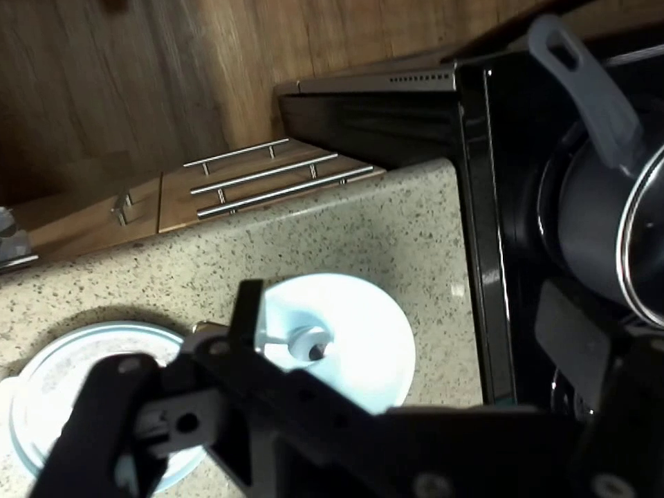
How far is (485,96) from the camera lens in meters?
0.467

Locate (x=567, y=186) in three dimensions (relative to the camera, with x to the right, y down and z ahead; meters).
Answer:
(0.218, -0.058, 0.481)

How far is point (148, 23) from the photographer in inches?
45.77

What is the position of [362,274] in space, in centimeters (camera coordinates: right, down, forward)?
(3.0, 2.6, 51.9)

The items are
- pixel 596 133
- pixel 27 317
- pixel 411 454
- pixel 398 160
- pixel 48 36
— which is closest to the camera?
pixel 411 454

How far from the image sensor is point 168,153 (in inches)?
48.88

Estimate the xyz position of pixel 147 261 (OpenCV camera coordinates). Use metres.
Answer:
(-0.166, 0.012, 0.451)

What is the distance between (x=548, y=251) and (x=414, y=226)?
13.2 cm

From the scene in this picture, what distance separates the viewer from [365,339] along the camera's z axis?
1.674ft

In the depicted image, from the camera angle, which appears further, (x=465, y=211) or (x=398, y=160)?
(x=398, y=160)

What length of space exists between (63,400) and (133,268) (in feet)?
0.461

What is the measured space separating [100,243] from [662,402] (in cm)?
60.8

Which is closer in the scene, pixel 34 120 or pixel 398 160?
pixel 398 160

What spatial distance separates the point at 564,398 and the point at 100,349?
1.581 feet

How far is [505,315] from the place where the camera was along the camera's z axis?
542 millimetres

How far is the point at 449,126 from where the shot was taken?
507 mm

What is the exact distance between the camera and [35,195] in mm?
1169

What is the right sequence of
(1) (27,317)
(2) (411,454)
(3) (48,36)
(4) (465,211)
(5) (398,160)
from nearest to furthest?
(2) (411,454), (1) (27,317), (4) (465,211), (5) (398,160), (3) (48,36)

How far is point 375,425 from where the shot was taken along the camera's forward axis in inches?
3.33

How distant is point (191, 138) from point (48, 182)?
0.350m

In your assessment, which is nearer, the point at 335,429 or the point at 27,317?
the point at 335,429

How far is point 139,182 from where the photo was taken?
1003 millimetres

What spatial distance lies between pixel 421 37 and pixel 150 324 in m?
1.173
